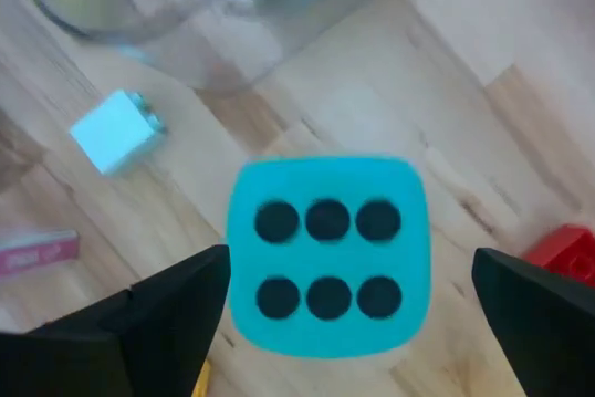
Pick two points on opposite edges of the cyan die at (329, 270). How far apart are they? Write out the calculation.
Actual size ≈ 7.7 cm
Endpoints: (329, 156), (329, 358)
Size in the image = 358 − 156 = 202 px
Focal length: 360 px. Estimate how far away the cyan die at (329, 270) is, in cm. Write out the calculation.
Depth = focal length × actual size ÷ size in the image = 360 × 7.7 ÷ 202 = 13.7 cm
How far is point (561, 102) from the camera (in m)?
0.21
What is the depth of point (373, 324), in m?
0.14
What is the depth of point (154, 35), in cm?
21.4
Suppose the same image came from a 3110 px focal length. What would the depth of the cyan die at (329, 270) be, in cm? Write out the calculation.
Depth = focal length × actual size ÷ size in the image = 3110 × 7.7 ÷ 202 = 118.5 cm
